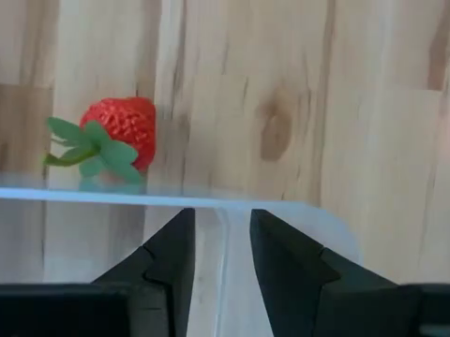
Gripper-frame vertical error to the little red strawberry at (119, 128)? 1.2in up
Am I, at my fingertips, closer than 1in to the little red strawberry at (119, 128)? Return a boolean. false
